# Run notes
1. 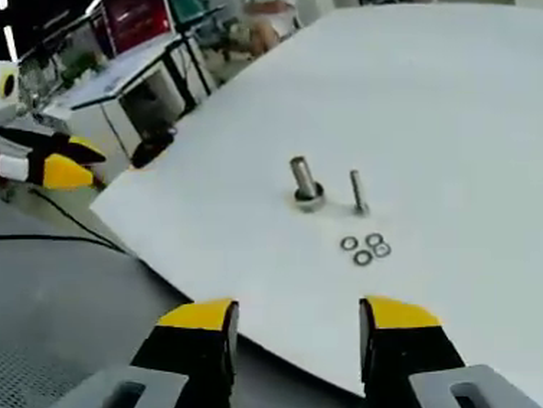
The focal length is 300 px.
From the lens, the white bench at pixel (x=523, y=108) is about 33.4 centimetres away.
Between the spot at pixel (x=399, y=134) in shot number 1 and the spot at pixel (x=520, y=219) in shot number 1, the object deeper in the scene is the spot at pixel (x=399, y=134) in shot number 1.
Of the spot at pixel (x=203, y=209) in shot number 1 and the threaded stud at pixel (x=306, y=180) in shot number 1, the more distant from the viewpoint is the spot at pixel (x=203, y=209) in shot number 1.
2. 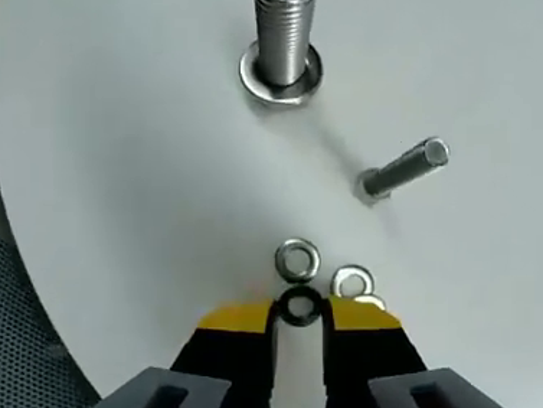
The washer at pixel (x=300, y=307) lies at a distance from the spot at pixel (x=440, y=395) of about 7.9 centimetres.
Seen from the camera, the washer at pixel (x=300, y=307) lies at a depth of 12.6 centimetres.
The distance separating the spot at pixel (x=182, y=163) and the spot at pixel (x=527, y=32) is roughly 25.9 centimetres.
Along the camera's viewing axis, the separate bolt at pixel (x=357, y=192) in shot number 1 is 31.2 centimetres out.
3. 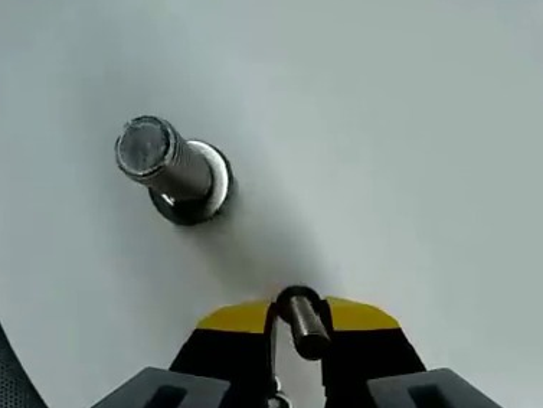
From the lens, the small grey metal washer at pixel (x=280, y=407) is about 12.6 centimetres away.
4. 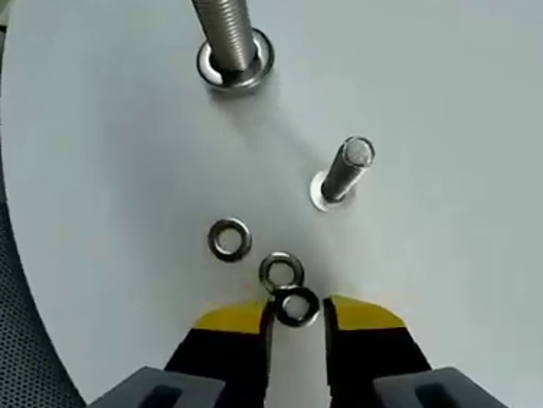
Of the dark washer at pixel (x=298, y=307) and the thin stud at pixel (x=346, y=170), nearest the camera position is the thin stud.
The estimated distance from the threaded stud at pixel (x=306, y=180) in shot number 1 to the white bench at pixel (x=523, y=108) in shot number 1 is 36.5 centimetres.
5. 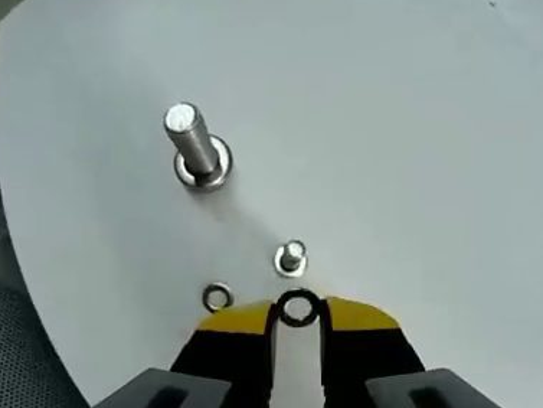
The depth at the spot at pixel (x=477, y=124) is 20.7 centimetres.
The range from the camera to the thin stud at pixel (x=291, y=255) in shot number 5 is 18.0 centimetres.
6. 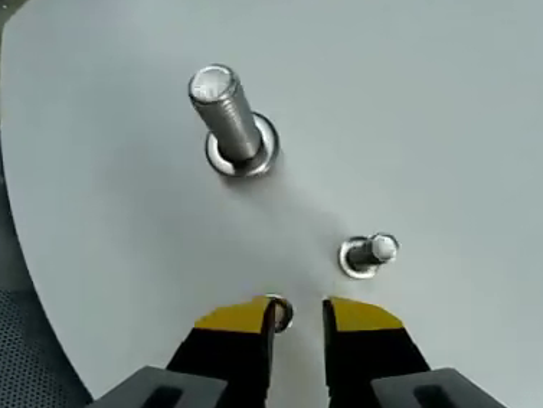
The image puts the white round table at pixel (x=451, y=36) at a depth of 16.5 centimetres.
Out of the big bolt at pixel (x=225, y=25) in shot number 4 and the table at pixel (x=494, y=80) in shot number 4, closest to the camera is the big bolt.
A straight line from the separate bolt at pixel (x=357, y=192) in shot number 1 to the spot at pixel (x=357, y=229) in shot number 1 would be 4.1 centimetres long.
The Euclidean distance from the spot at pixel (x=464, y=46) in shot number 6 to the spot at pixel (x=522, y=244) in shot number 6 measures 13.9 centimetres.
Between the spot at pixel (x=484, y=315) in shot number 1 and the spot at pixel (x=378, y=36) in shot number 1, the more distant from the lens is the spot at pixel (x=378, y=36) in shot number 1.
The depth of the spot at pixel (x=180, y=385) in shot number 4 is 6.0 centimetres.
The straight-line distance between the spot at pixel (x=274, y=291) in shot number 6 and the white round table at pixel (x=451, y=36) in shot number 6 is 20.4 centimetres.
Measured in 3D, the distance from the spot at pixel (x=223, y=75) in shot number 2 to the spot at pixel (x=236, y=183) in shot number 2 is 5.4 centimetres.
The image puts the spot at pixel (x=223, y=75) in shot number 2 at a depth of 13.8 centimetres.
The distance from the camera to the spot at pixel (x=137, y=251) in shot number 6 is 15.6 centimetres.
